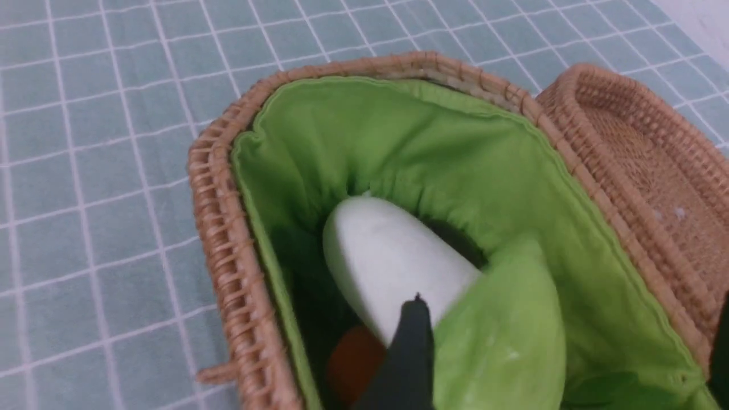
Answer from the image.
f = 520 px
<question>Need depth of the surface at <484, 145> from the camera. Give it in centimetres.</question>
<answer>25.4</answer>
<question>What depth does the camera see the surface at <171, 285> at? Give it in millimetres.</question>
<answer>321</answer>
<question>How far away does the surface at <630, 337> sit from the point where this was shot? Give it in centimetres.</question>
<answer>21.7</answer>
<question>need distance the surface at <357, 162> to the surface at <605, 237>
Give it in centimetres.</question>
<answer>12.6</answer>
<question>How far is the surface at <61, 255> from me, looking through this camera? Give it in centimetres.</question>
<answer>32.4</answer>
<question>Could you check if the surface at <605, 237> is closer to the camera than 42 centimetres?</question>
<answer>yes</answer>
